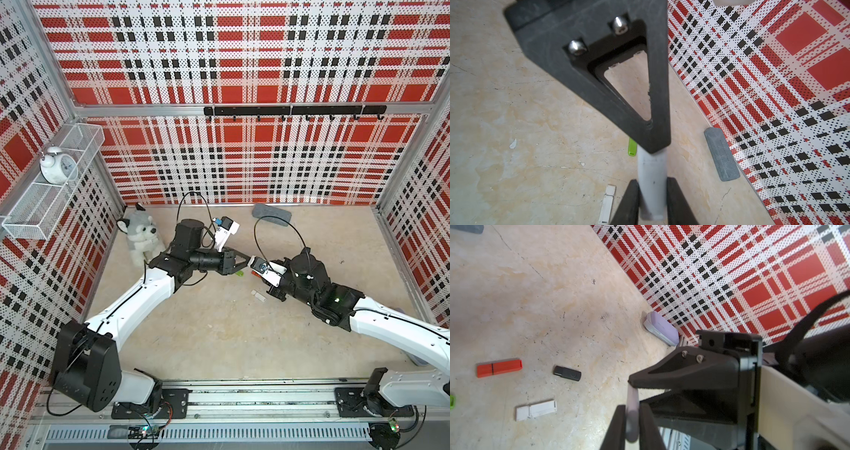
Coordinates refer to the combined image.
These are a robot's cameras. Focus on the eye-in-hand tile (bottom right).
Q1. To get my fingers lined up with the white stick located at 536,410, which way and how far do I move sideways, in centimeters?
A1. left 15.8

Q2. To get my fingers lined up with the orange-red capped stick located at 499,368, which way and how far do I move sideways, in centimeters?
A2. left 21.0

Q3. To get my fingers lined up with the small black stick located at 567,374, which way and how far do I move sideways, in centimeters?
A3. left 12.9

